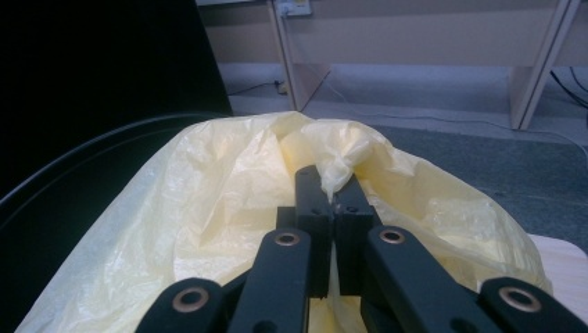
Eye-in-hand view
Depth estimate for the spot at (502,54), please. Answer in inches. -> approximately 51.2in
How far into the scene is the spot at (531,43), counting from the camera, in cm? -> approximately 122.9cm
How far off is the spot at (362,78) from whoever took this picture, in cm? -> approximately 211.0cm
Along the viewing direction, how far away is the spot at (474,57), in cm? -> approximately 134.7cm
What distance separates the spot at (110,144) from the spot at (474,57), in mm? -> approximately 1517mm
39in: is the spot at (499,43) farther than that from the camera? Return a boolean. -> true
